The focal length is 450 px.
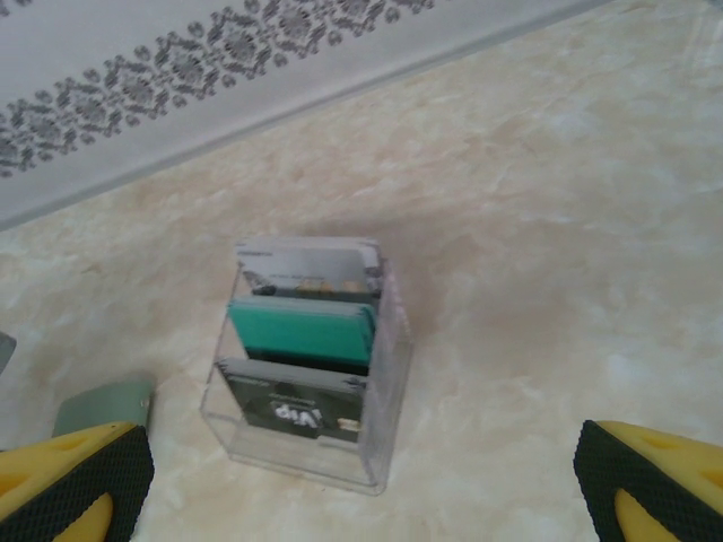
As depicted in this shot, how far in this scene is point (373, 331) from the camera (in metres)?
0.24

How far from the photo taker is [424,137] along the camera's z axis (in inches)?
15.15

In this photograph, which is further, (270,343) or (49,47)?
(49,47)

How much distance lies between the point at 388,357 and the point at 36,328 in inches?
14.28

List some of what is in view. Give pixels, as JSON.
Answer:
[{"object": "clear card holder", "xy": [384, 396]}]

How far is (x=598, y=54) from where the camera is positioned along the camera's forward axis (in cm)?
37.1

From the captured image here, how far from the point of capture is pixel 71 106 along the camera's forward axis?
0.45 meters

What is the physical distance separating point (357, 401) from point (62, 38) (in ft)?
1.40

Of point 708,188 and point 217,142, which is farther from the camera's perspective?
point 217,142

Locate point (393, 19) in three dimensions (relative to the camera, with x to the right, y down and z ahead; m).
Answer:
(0.031, -0.250, 0.430)

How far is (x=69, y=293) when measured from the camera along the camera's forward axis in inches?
16.85

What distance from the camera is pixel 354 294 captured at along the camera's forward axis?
0.844 feet

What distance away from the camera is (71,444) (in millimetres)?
81

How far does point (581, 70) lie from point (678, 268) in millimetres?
200

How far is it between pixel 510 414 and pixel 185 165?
1.341 feet

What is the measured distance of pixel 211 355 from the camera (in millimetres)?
335

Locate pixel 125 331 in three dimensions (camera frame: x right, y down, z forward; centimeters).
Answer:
(-20.1, 4.7, 37.6)

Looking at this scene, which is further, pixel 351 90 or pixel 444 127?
pixel 351 90
